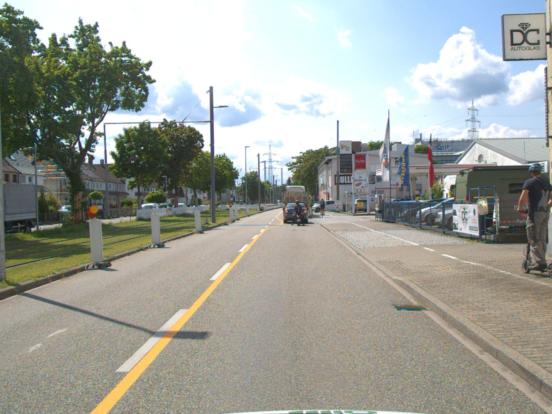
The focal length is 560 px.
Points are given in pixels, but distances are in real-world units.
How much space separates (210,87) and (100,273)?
104 ft

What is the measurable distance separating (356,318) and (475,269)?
498 centimetres

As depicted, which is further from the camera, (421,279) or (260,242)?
(260,242)

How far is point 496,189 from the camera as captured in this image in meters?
22.2

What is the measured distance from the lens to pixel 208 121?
43362mm

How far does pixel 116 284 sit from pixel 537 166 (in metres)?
8.26

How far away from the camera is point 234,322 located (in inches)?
284

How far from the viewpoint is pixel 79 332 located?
6.87 m

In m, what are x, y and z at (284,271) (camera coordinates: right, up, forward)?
(0.19, -1.37, 12.34)

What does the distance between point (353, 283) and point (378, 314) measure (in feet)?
10.1

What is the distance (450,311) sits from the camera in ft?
24.6

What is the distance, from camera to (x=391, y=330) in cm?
680

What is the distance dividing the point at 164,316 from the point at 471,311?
413cm

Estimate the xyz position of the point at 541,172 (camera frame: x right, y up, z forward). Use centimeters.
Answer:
(481, 59, 987)

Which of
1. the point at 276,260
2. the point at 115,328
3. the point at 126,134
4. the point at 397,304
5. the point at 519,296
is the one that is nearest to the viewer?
the point at 115,328

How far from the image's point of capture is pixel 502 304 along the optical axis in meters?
7.62

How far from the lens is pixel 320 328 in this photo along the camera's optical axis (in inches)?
266

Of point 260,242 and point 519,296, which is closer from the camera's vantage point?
point 519,296

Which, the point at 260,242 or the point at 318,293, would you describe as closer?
the point at 318,293

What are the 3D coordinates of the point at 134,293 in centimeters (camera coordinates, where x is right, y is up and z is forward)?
(-243, -142, 976)

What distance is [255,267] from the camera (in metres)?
13.0

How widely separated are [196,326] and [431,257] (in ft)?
29.4

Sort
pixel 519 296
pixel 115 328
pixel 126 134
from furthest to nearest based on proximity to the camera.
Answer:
1. pixel 126 134
2. pixel 519 296
3. pixel 115 328
